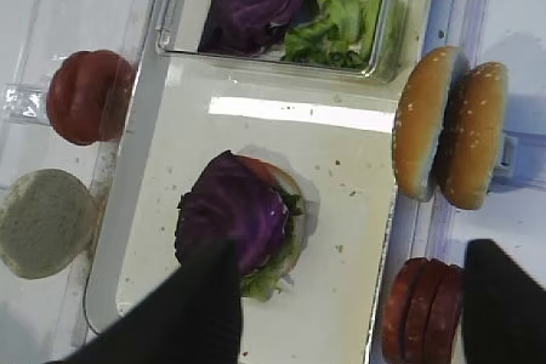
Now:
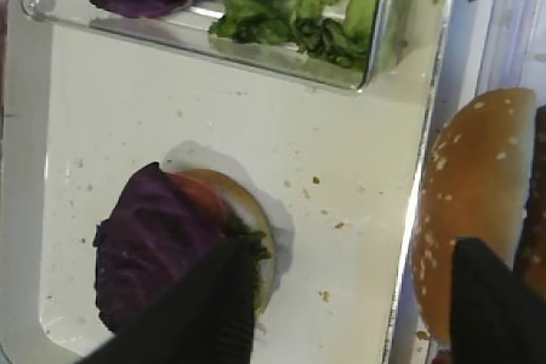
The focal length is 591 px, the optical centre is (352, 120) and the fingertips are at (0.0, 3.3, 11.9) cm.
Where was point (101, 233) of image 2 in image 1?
[184, 198]
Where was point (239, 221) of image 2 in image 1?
[282, 188]
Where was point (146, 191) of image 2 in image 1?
[221, 165]
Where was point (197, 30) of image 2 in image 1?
[265, 61]
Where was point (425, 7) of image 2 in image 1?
[411, 43]
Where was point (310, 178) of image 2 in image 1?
[333, 162]
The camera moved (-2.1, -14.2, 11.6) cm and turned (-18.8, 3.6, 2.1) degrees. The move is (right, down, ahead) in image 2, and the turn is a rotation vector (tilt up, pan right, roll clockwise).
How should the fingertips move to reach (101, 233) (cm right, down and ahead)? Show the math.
Match in image 1: (184, 198)
Lens distortion: small
Without the rotation = (184, 198) rotated by (18.8, -3.6, -2.1) degrees = (140, 9)
Shift in y = 9 − 233 = -224 px
Pixels from centre = 9 − 120 = -111 px
Depth = (focal length × move down − pixels from centre × move ahead) ÷ shift = (591 × (-14.2) − (-111) × 11.6) ÷ (-224) = (-8392.2 − (-1287.6)) ÷ (-224) = -7104.6 ÷ (-224) = 31.7 cm
Right of the camera = (x − centre x) × depth ÷ focal length = (101 − 352) × 31.7 ÷ 591 = -13.5 cm
Down from the camera = (y − centre y) × depth ÷ focal length = (233 − 120) × 31.7 ÷ 591 = 6.1 cm
From the fingertips = (right, down, depth) − fingertips = (-13.5, 6.1, 31.7) − (0.0, 3.3, 11.9) = (-13.5, 2.8, 19.8) cm
If I closed now, would that point be between the fingertips? no
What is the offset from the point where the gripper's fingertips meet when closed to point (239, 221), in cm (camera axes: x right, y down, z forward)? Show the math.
Match in image 1: (282, 188)
Lens distortion: small
Without the rotation = (282, 188) rotated by (18.8, -3.6, -2.1) degrees = (241, -5)
Shift in y = -5 − 221 = -226 px
Pixels from centre = -5 − 120 = -125 px
Depth = (focal length × move down − pixels from centre × move ahead) ÷ shift = (591 × (-14.2) − (-125) × 11.6) ÷ (-226) = (-8392.2 − (-1450)) ÷ (-226) = -6942.2 ÷ (-226) = 30.7 cm
Right of the camera = (x − centre x) × depth ÷ focal length = (239 − 352) × 30.7 ÷ 591 = -5.9 cm
Down from the camera = (y − centre y) × depth ÷ focal length = (221 − 120) × 30.7 ÷ 591 = 5.2 cm
From the fingertips = (right, down, depth) − fingertips = (-5.9, 5.2, 30.7) − (0.0, 3.3, 11.9) = (-5.9, 1.9, 18.8) cm
If I closed now, would that point be between the fingertips? no
